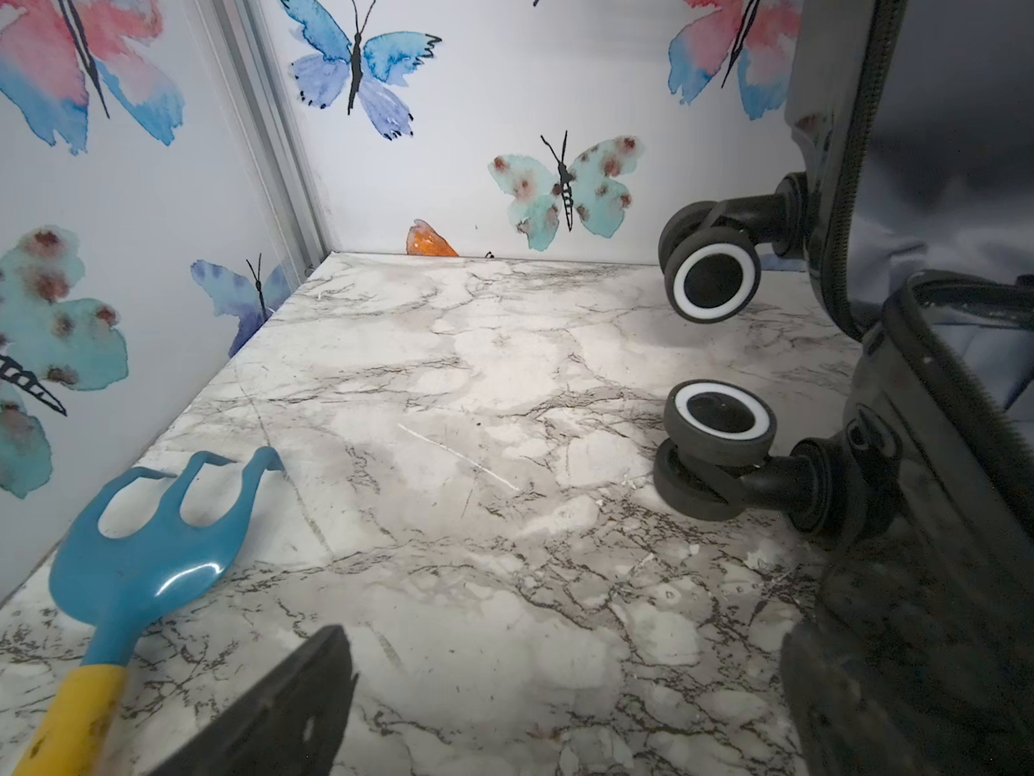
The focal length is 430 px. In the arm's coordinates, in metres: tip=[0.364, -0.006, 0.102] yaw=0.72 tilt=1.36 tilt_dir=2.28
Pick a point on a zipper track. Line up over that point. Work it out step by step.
Zipper track: at (874, 63)
Going straight down, the gripper lands at: (546, 761)
Gap right in the picture ≈ 0.104 m
Gap up in the picture ≈ 0.139 m
Picture right, in the arm's axes = (cos(yaw), sin(yaw)) = (cos(0.72), sin(0.72)) = (0.752, 0.659)
Picture up, in the arm's axes = (-sin(yaw), cos(yaw)) = (-0.659, 0.752)
Move = gap right · picture right + gap up · picture up = 0.104 · (0.752, 0.659) + 0.139 · (-0.659, 0.752) = (-0.013, 0.173) m
New position = tip + move = (0.364, -0.006) + (-0.013, 0.173) = (0.351, 0.167) m
Length of the move = √((-0.013)² + 0.173²) = 0.173 m
Lined up to begin with (within 0.02 m)? 0.173 ≥ 0.02, so no
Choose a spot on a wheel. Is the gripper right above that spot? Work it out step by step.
Wheel: at (715, 262)
Going straight down, the gripper lands at: (546, 761)
Gap right in the picture ≈ 0.089 m
Gap up in the picture ≈ 0.189 m
Picture right, in the arm's axes = (cos(yaw), sin(yaw)) = (cos(0.72), sin(0.72)) = (0.752, 0.659)
Picture up, in the arm's axes = (-sin(yaw), cos(yaw)) = (-0.659, 0.752)
Move = gap right · picture right + gap up · picture up = 0.089 · (0.752, 0.659) + 0.189 · (-0.659, 0.752) = (-0.058, 0.201) m
New position = tip + move = (0.364, -0.006) + (-0.058, 0.201) = (0.306, 0.195) m
Length of the move = √((-0.058)² + 0.201²) = 0.209 m
Lined up (within 0.02 m)? 0.209 ≥ 0.02, so no
